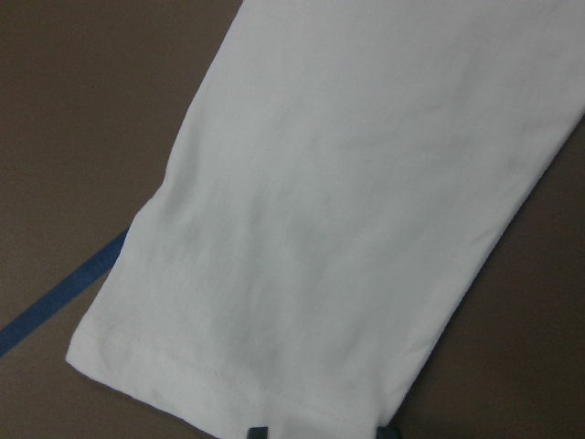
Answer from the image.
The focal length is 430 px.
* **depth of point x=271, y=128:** 188 millimeters
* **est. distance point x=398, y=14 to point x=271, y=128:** 78 millimeters
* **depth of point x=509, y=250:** 166 millimeters
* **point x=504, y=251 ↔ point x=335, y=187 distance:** 71 millimeters
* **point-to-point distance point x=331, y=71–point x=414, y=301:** 106 millimeters
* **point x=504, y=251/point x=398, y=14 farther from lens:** point x=398, y=14
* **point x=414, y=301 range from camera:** 165 millimeters
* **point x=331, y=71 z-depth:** 191 millimeters
